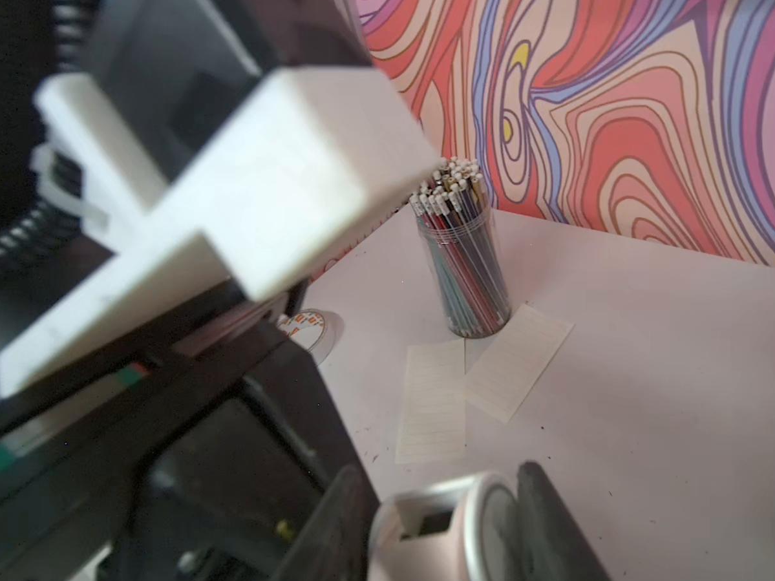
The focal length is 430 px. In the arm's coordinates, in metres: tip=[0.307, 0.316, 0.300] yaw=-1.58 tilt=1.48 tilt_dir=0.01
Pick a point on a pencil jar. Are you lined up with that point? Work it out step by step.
Pencil jar: pixel (452, 203)
Where the gripper would land if lowered straight down: (445, 489)
Gap right in the picture ≈ -0.016 m
Gap up in the picture ≈ 0.325 m
Picture right, in the arm's axes = (cos(yaw), sin(yaw)) = (cos(-1.58), sin(-1.58)) = (-0.009, -1.000)
Picture up, in the arm's axes = (-sin(yaw), cos(yaw)) = (1.000, -0.009)
Move = gap right × picture right + gap up × picture up = -0.016 × (-0.009, -1.000) + 0.325 × (1.000, -0.009) = (0.325, 0.013) m
Target = tip + move = (0.307, 0.316) + (0.325, 0.013) = (0.632, 0.329) m
Distance to move = √(0.325² + 0.013²) = 0.325 m
Lined up (within 0.02 m)? 0.325 ≥ 0.02, so no
